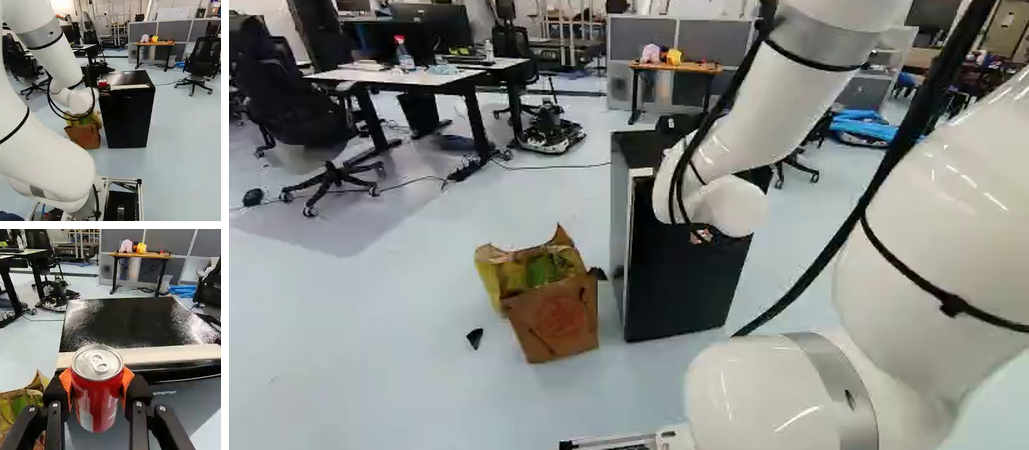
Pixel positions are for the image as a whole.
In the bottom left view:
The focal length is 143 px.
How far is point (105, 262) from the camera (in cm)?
306.6
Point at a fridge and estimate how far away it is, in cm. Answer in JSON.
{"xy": [123, 324], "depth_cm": 44.7}
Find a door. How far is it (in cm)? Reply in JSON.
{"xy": [186, 403], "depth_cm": 37.5}
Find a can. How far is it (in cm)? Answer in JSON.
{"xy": [96, 403], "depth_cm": 15.1}
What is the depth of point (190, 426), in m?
0.475
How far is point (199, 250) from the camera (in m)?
2.545
